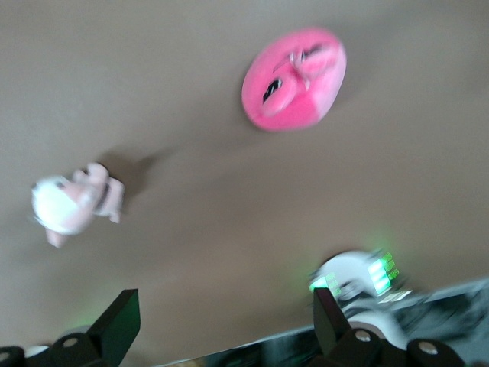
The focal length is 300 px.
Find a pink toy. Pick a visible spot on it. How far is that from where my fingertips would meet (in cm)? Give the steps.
Where the fingertips would meet: pixel (226, 292), depth ≈ 16.4 cm
Pink toy: pixel (293, 80), depth ≈ 41.5 cm
Ahead = object depth − fingertip depth = 41.5 − 16.4 = 25.1 cm
Right of the fingertips ≈ 7.6 cm
Down from the fingertips ≈ -20.6 cm
Total distance = √(ahead² + right² + down²) = √(25.1² + 7.6² + (-20.6)²) = 33.3 cm
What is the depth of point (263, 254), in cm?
78.3
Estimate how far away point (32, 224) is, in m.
0.778
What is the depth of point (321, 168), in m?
0.658
